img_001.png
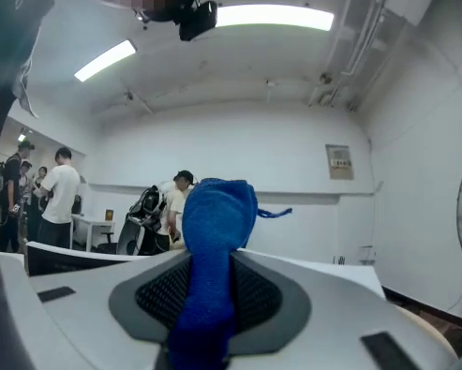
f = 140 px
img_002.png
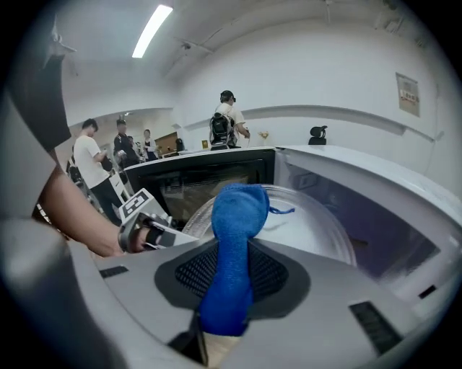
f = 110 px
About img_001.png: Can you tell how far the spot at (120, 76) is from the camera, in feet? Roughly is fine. 5 ft
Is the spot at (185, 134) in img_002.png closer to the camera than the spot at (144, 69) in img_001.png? no
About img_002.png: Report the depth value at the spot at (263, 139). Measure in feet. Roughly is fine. 6 ft
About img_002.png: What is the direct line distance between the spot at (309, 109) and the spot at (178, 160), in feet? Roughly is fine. 6 ft
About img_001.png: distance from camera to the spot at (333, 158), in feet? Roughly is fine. 6 ft
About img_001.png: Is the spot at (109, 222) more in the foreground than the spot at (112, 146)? yes
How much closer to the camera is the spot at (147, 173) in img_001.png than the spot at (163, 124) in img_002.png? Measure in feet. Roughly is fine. 3 ft
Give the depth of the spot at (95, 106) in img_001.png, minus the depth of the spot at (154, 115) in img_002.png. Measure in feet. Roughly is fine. -4 ft
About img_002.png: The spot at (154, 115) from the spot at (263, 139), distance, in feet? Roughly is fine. 14 ft
